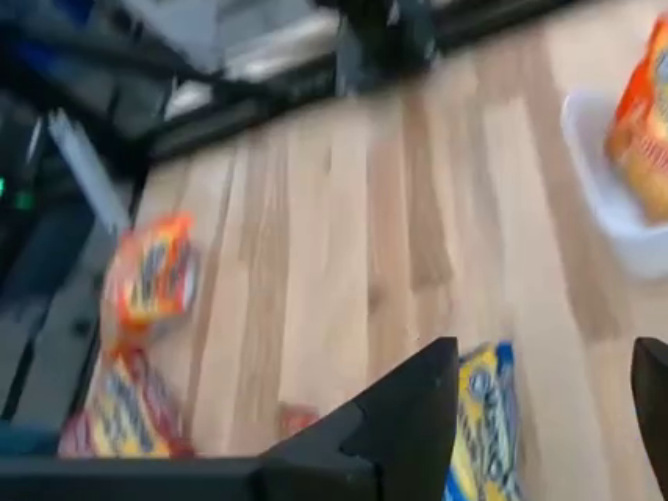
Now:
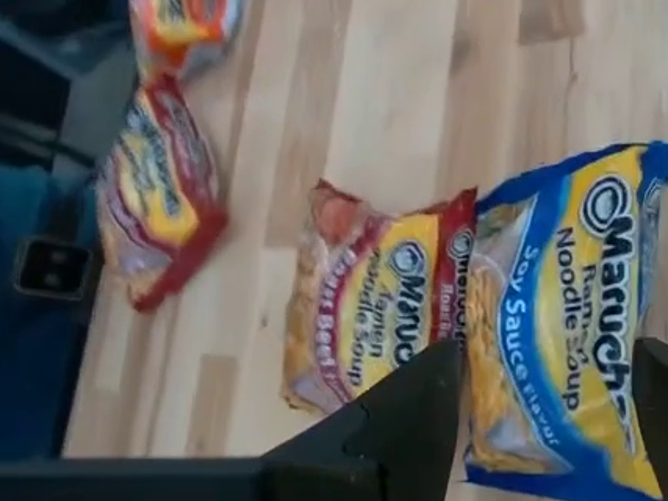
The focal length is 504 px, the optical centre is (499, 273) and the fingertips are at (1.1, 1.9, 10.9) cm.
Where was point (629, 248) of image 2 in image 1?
[497, 404]
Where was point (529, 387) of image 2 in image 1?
out of view
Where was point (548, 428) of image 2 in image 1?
out of view
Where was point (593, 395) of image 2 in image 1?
[494, 500]
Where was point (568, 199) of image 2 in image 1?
[458, 384]
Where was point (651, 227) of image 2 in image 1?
[509, 391]
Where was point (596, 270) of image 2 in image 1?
[481, 421]
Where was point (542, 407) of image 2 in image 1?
out of view
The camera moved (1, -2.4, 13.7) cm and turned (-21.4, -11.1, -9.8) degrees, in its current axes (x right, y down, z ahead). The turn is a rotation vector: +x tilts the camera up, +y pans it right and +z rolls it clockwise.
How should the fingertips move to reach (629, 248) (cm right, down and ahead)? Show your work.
Match in image 1: (497, 404)
Lens distortion: small
Without the rotation = (497, 404) rotated by (21.4, 11.1, 9.8) degrees = (589, 220)
Parallax in x = 589 - 629 = -40 px
Pixels from centre = 589 - 499 = 90 px
Depth = (focal length * move right - pixels from centre * move ahead) / parallax = (504 * 1 - 90 * 13.7) / (-40) = (504 - 1233) / (-40) = -729 / (-40) = 18.2 cm
Right of the camera = (x - centre x) * depth / focal length = (629 - 499) * 18.2 / 504 = 4.7 cm
Down from the camera = (y - centre y) * depth / focal length = (248 - 273) * 18.2 / 504 = -0.9 cm
From the fingertips = (right, down, depth) - fingertips = (4.7, -0.9, 18.2) - (1.1, 1.9, 10.9) = (3.6, -2.8, 7.3) cm
Between the fingers? no
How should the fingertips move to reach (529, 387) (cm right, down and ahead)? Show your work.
Match in image 1: out of view, so can't triangulate
Depth: about 19.8 cm
Right of the camera = (x - centre x) * depth / focal length = (529 - 499) * 19.8 / 504 = 1.2 cm
Down from the camera = (y - centre y) * depth / focal length = (387 - 273) * 19.8 / 504 = 4.5 cm
From the fingertips = (right, down, depth) - fingertips = (1.2, 4.5, 19.8) - (1.1, 1.9, 10.9) = (0.1, 2.6, 8.9) cm
Between the fingers? no
